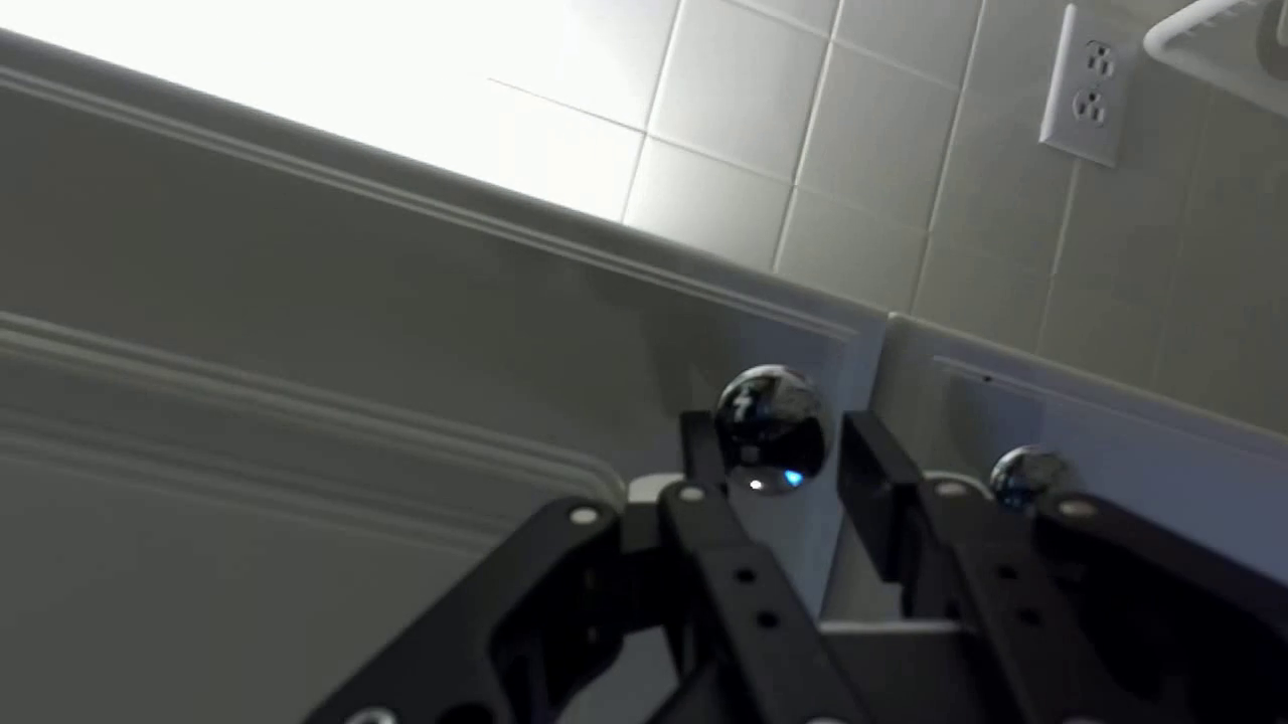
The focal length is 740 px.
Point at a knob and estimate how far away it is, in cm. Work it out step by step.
Location: (771, 415)
Edge pixels: (759, 366), (789, 491)
Size in pixels = √((789 - 759)² + (491 - 366)²) = 129 px
Real size ≈ 3.2 cm
Depth = focal length · real size / size in pixels = 740 · 3.2 / 129 = 18.4 cm
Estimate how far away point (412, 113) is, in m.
0.461
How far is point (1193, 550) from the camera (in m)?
0.108
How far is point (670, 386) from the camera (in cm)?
18.4
